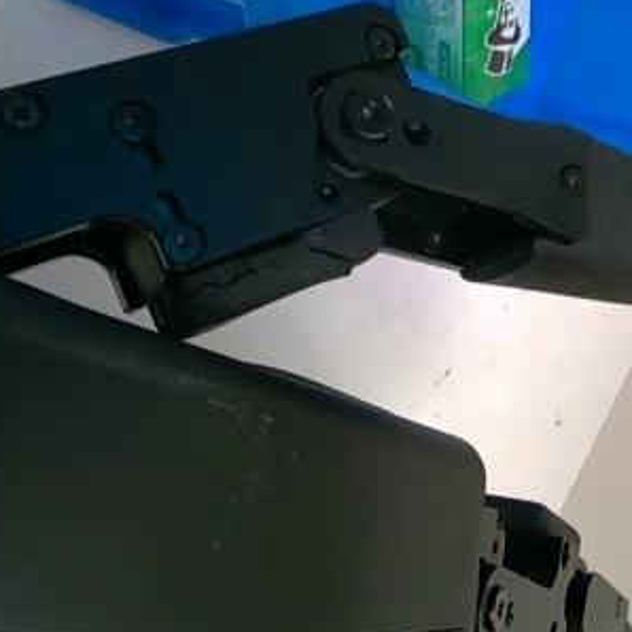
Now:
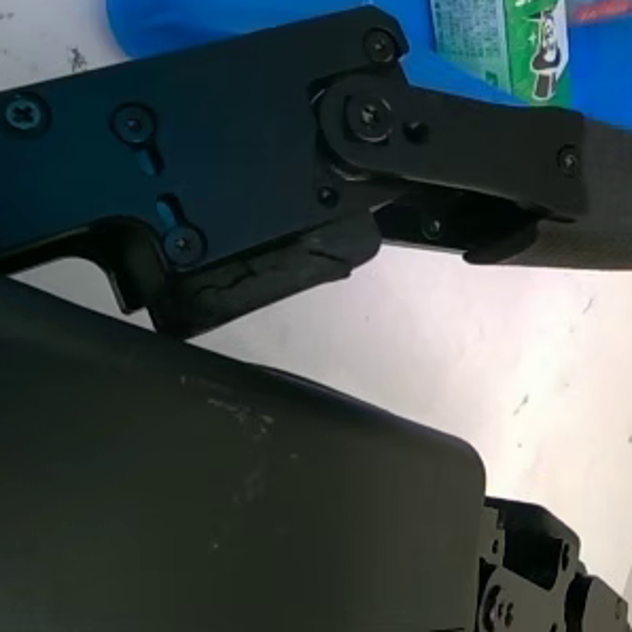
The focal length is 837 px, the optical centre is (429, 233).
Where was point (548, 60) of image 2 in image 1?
[505, 36]
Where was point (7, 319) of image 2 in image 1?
on the gripper
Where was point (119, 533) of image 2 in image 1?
on the gripper
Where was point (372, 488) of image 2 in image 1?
on the gripper
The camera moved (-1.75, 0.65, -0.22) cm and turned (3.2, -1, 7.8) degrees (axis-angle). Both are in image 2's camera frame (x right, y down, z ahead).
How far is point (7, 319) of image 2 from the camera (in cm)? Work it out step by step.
In image 1: it moves with the camera, so can't triangulate
Depth by eye ≈ 5.7 cm
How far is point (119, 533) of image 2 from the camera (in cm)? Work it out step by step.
In image 1: it moves with the camera, so can't triangulate
Depth by eye ≈ 6.1 cm
